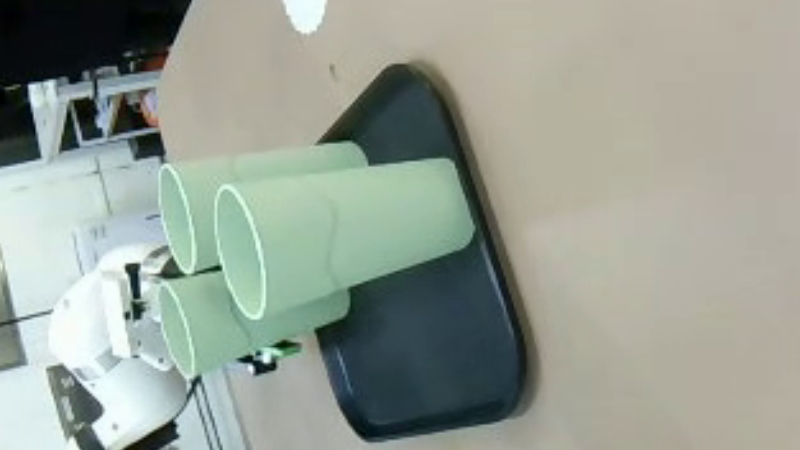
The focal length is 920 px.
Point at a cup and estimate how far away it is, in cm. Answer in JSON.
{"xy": [297, 239], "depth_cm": 54.6}
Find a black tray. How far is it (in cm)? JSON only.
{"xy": [428, 356], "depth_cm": 73.1}
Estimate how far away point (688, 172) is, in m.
0.44
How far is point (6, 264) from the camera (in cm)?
419.5
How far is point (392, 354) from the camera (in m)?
0.79
